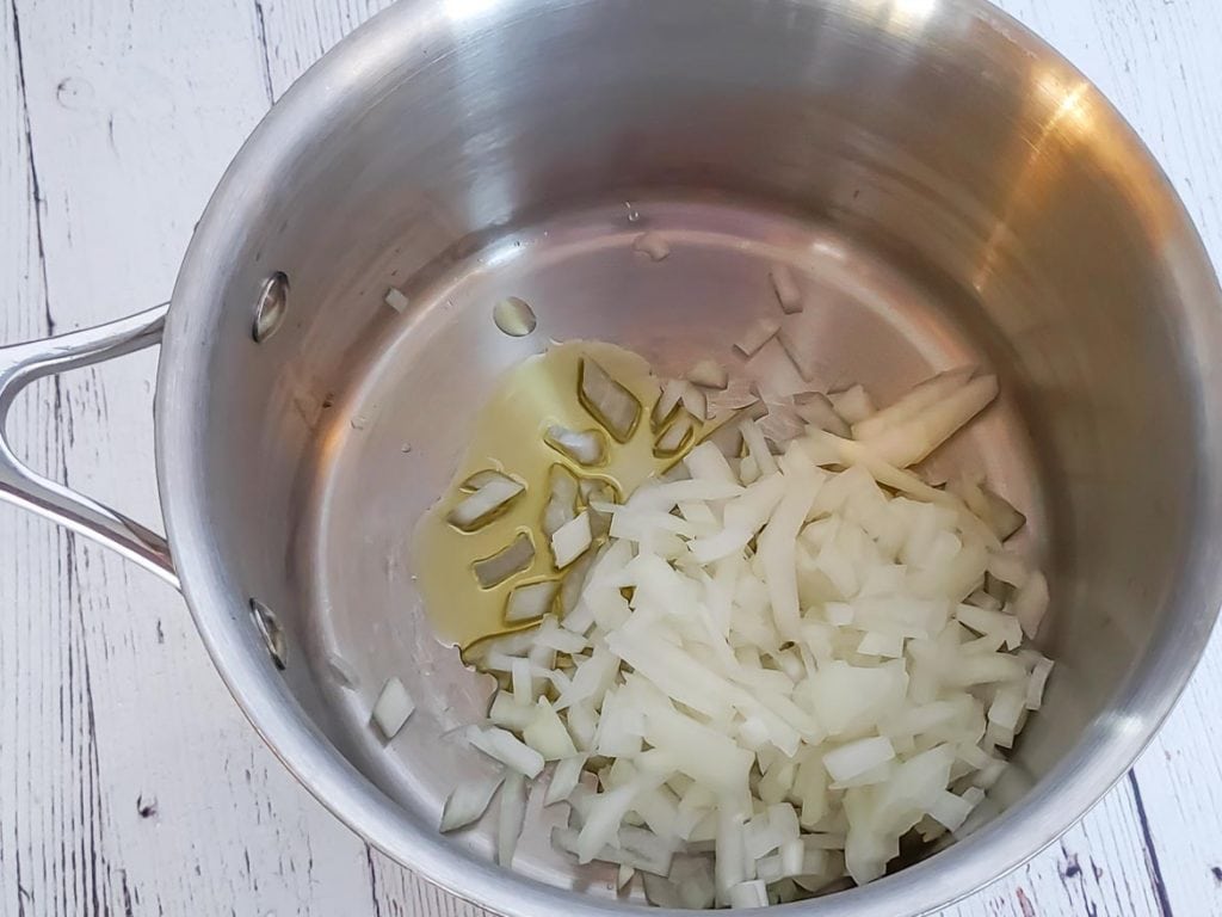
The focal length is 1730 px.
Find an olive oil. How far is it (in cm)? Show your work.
Pixel: (529, 466)
Endpoints: (431, 622), (622, 349)
Apparent span = √((622 − 431)² + (622 − 349)²) = 333 px
Physical span ≈ 7.5 cm
Distance = focal length × physical span ÷ apparent span = 1730 × 7.5 ÷ 333 = 39.0 cm
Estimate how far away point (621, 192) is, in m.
0.41
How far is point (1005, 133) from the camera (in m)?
0.35
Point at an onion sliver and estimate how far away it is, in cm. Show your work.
Pixel: (608, 401)
Endpoints: (581, 359), (630, 437)
Apparent span = √((630 − 581)² + (437 − 359)²) = 92 px
Physical span ≈ 2.1 cm
Distance = focal length × physical span ÷ apparent span = 1730 × 2.1 ÷ 92 = 39.5 cm
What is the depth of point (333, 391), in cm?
39.2
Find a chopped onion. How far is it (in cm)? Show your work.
Pixel: (769, 651)
Endpoints: (500, 836), (999, 499)
Apparent span = √((999 − 500)² + (836 − 499)²) = 602 px
Physical span ≈ 12.4 cm
Distance = focal length × physical span ÷ apparent span = 1730 × 12.4 ÷ 602 = 35.6 cm
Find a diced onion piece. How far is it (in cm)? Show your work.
Pixel: (931, 424)
Endpoints: (878, 456), (997, 386)
Apparent span = √((997 − 878)² + (456 − 386)²) = 138 px
Physical span ≈ 3.1 cm
Distance = focal length × physical span ÷ apparent span = 1730 × 3.1 ÷ 138 = 38.9 cm
